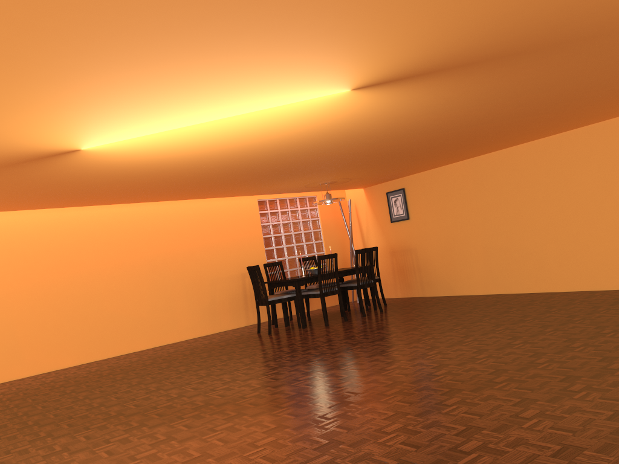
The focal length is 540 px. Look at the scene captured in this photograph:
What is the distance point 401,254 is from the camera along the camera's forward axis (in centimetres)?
780

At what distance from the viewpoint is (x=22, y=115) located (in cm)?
262

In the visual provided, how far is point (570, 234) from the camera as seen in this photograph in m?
5.79

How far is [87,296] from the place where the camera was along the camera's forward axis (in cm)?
612

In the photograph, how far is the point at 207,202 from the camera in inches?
282

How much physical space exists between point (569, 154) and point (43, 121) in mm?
5097

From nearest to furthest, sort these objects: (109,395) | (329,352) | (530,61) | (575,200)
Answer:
1. (530,61)
2. (109,395)
3. (329,352)
4. (575,200)

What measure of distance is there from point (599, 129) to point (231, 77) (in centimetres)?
443

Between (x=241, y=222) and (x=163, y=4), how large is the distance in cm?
572

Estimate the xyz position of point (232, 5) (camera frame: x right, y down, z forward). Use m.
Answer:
(-0.26, -0.78, 1.84)

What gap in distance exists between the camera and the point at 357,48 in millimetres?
2410

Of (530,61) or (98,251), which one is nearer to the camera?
(530,61)

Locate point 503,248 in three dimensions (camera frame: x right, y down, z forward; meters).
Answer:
(2.34, 0.19, 6.45)

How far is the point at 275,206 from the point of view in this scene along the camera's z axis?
7.82 metres

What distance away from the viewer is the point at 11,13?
1675 mm

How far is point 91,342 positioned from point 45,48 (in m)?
4.81

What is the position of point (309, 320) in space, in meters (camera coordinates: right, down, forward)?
(0.00, 1.13, 6.81)

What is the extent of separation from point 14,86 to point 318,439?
79.4 inches

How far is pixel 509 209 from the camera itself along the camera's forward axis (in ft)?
20.8

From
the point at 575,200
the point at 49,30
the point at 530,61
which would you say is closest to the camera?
the point at 49,30

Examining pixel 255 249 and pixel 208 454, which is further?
pixel 255 249

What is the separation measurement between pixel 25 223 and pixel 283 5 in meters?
5.00

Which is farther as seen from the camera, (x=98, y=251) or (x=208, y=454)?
(x=98, y=251)
